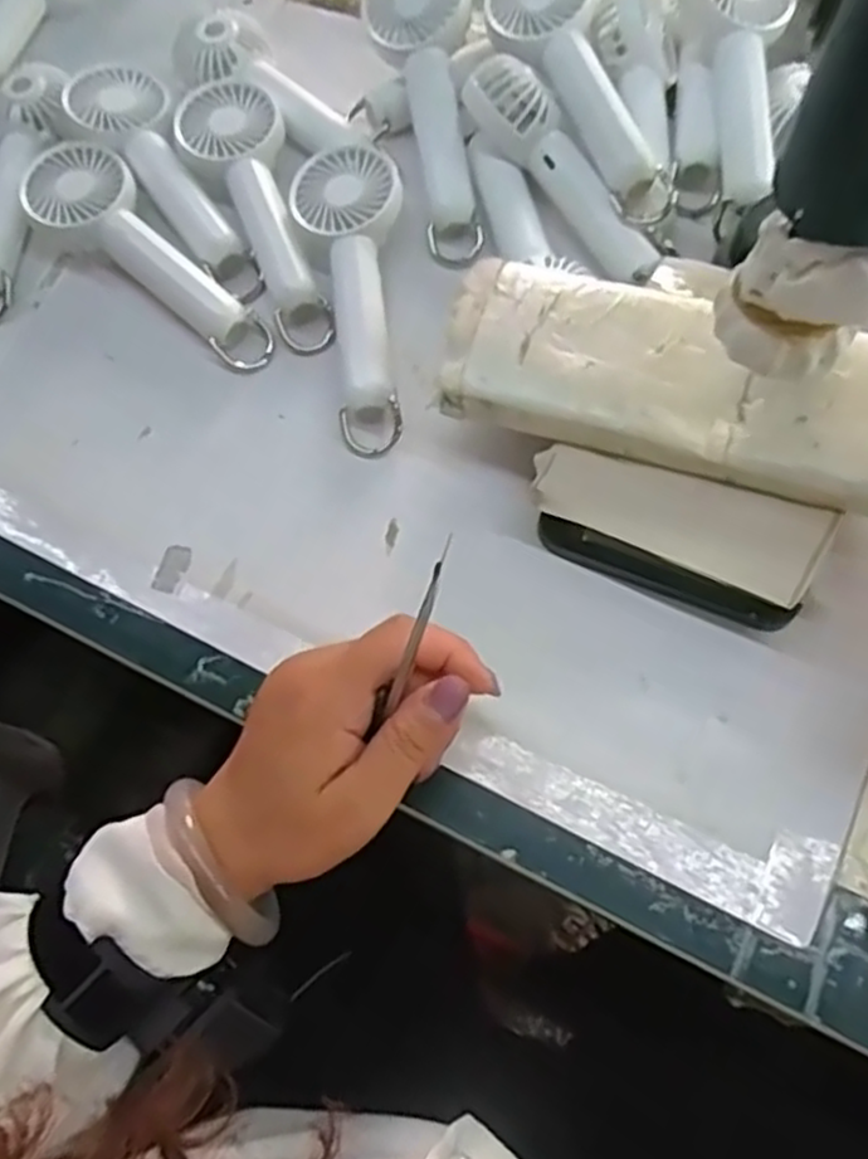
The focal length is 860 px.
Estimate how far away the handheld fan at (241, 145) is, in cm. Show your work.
Edge pixels: (195, 87), (332, 340)
Real size ≈ 15.3 cm
Size in the image = √((332 - 195)² + (340 - 87)²) = 288 px
Depth = focal length × real size / size in the image = 860 × 15.3 / 288 = 45.7 cm
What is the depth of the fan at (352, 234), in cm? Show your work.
Edge pixels: (356, 141), (356, 456)
Real size ≈ 15.9 cm
Size in the image = 456 - 141 = 315 px
Depth = focal length × real size / size in the image = 860 × 15.9 / 315 = 43.4 cm
